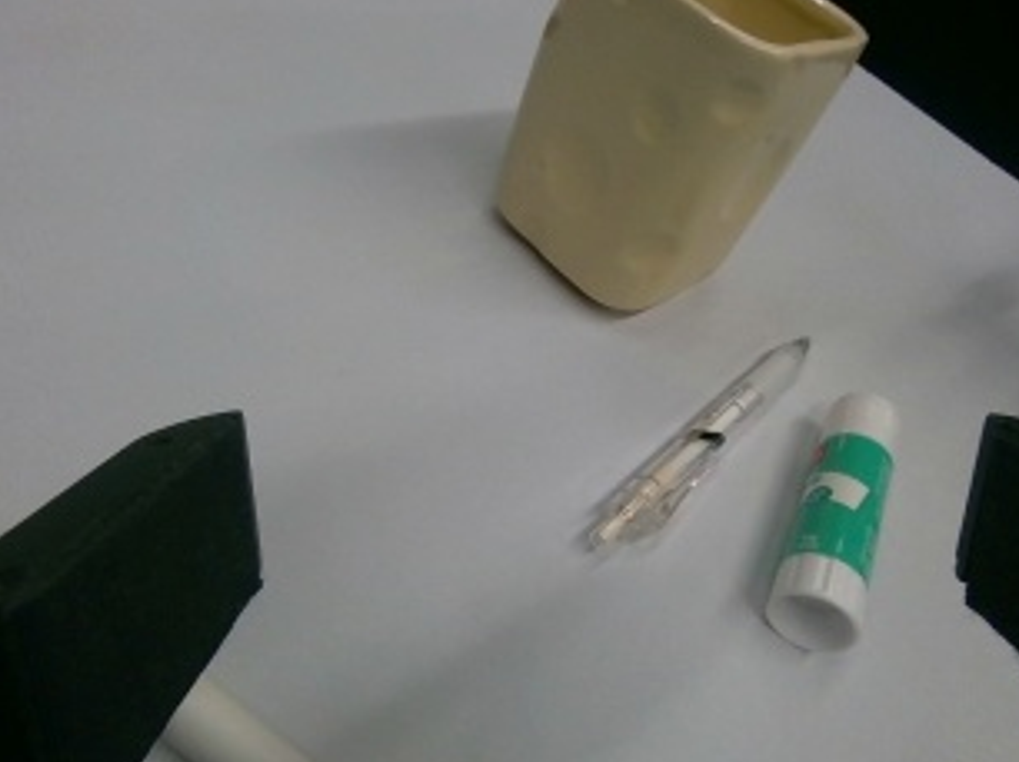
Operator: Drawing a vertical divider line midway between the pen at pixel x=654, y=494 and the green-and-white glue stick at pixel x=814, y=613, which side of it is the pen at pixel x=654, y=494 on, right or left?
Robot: Left.
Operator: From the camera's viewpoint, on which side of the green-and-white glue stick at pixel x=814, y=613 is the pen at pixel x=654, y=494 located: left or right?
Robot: Left.
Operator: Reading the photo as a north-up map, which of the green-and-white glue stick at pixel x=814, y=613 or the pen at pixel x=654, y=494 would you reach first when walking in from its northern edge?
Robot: The pen.
